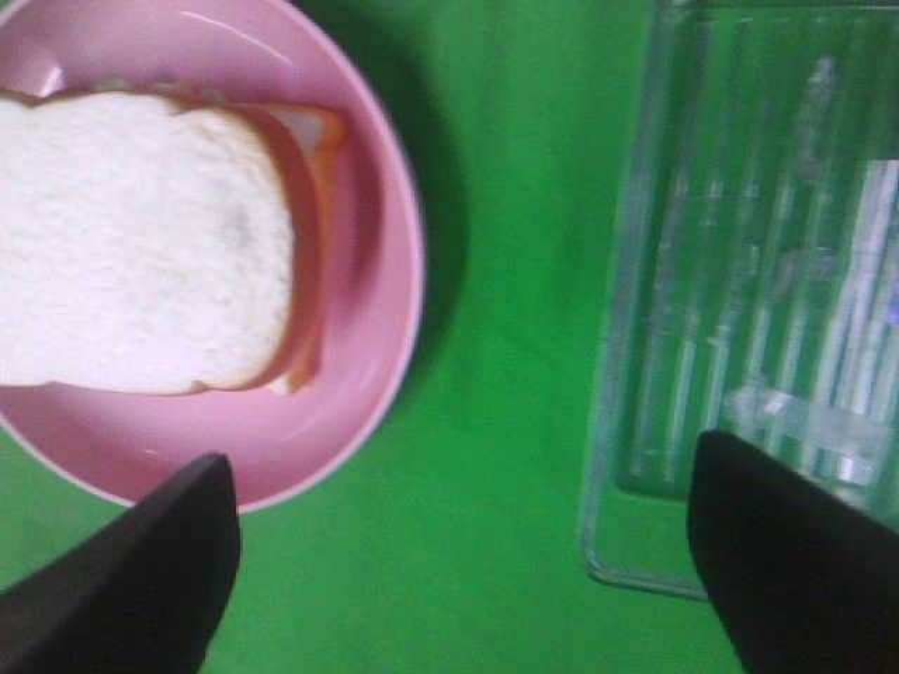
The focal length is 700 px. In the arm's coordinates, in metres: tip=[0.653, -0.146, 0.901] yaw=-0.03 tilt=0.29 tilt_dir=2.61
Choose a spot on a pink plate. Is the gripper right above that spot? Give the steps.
Pink plate: at (114, 443)
Where the gripper would land: (542, 310)
Gap right in the image ≈ -0.176 m
Gap up in the image ≈ -0.066 m
Image right, in the arm's axes = (cos(yaw), sin(yaw)) = (cos(-0.03), sin(-0.03)) = (1.000, -0.030)
Image up, in the arm's axes = (-sin(yaw), cos(yaw)) = (0.030, 1.000)
Move = gap right × image right + gap up × image up = -0.176 × (1.000, -0.030) + (-0.066) × (0.030, 1.000) = (-0.178, -0.061) m
Goal = tip + move = (0.653, -0.146) + (-0.178, -0.061) = (0.475, -0.207) m
Length of the move = √((-0.178)² + (-0.061)²) = 0.188 m
Lined up (within 0.02 m)? 0.188 ≥ 0.02, so no
